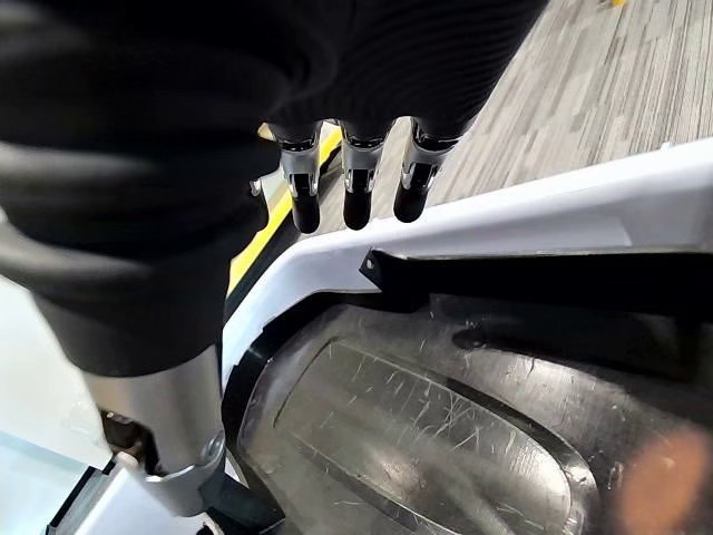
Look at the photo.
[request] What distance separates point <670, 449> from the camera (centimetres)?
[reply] Depth: 10.4cm.
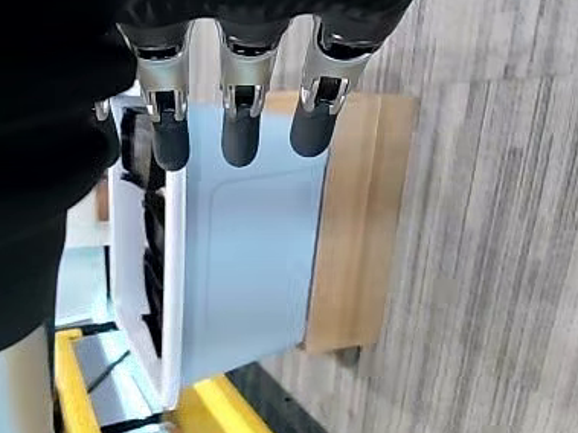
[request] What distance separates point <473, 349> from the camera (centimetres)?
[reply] Depth: 69.6cm.
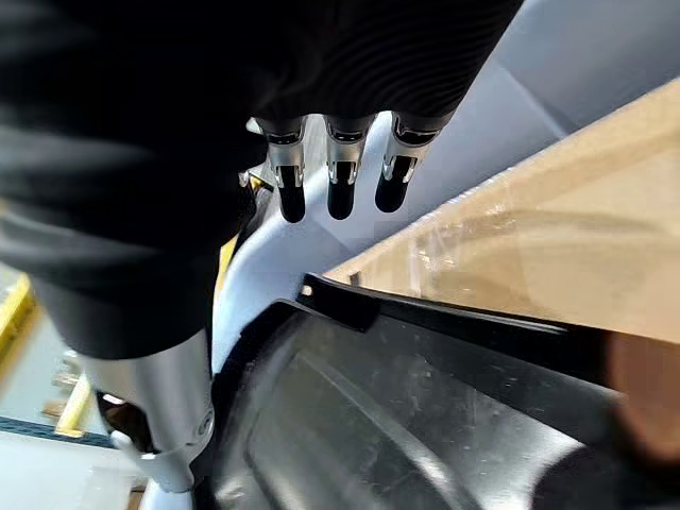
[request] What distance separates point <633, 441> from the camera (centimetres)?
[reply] Depth: 9.9cm.
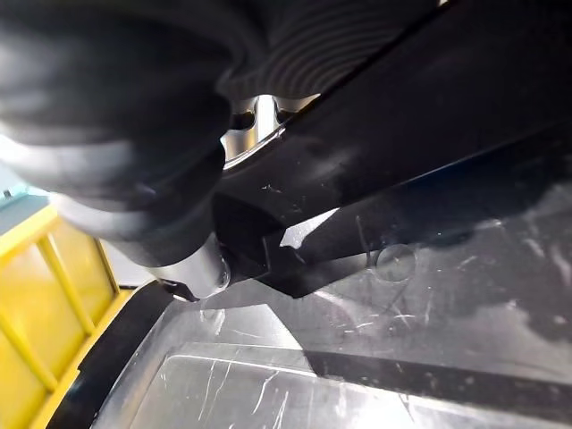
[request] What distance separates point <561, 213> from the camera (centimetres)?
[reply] Depth: 7.9cm.
